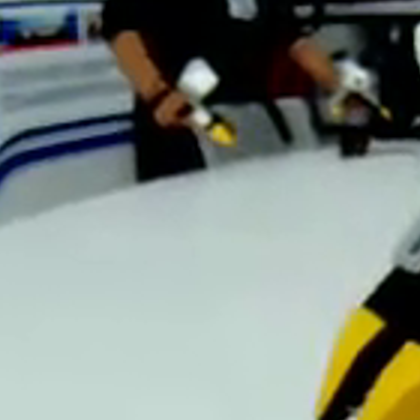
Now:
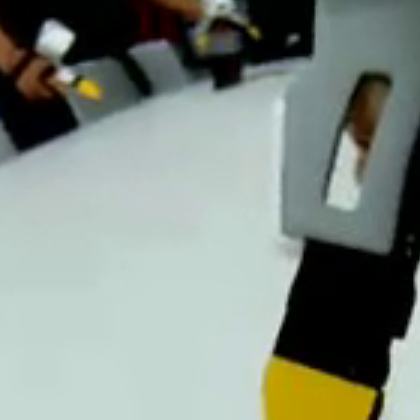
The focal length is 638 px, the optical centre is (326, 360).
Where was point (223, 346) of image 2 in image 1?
hidden
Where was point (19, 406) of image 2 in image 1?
[132, 412]
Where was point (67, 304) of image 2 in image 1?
[188, 329]
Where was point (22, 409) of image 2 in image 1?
[135, 415]
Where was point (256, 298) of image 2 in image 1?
hidden
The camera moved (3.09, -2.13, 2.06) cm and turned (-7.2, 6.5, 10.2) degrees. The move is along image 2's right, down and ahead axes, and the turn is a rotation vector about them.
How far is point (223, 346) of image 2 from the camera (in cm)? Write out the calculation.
In image 1: hidden, so can't triangulate
Depth by eye ≈ 46.4 cm
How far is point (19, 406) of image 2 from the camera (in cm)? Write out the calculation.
In image 1: (132, 412)
Lens distortion: too large to triangulate
Depth by eye ≈ 42.6 cm
